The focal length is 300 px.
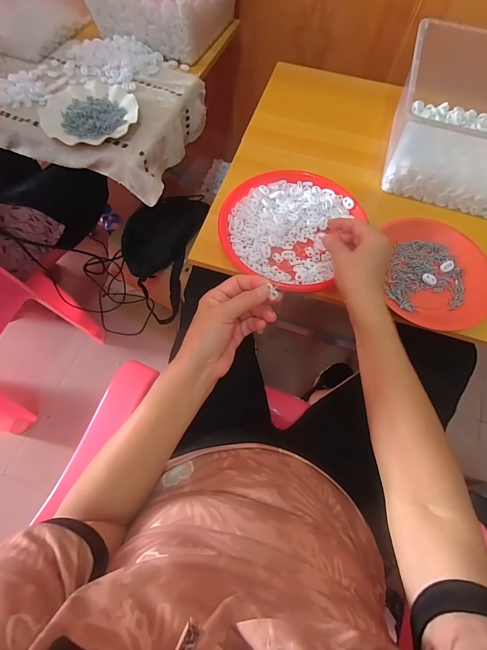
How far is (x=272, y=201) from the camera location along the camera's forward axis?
514 mm

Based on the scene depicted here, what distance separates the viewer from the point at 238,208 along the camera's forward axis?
51.0cm

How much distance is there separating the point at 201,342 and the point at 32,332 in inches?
27.76

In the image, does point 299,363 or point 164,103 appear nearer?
point 164,103

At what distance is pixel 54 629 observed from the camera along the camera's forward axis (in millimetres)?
179

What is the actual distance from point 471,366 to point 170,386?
50.6cm

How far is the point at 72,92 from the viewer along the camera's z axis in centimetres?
59.5

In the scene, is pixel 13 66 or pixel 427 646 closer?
pixel 427 646

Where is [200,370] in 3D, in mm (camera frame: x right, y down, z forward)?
(-44, 46, 312)

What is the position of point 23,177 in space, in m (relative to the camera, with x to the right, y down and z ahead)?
(-0.496, -0.333, 0.684)

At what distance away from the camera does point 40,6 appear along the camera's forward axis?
60.9cm

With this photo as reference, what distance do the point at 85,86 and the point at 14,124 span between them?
0.157 meters

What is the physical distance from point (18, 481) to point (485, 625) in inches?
40.05

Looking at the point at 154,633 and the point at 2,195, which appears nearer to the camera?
the point at 154,633

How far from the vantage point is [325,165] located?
622 millimetres

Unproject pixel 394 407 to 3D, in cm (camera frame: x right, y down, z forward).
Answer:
(16.2, 8.8, 32.3)

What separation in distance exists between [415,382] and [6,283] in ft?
2.442

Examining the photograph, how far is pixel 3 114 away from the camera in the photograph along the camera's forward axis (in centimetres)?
58.2

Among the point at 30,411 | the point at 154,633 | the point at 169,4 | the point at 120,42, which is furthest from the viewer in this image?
the point at 30,411

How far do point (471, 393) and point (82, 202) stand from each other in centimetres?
119.6

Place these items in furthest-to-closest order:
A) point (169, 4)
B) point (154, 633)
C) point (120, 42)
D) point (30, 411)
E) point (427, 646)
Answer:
point (30, 411)
point (120, 42)
point (169, 4)
point (427, 646)
point (154, 633)

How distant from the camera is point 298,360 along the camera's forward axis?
0.918m

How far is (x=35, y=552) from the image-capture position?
23.0cm
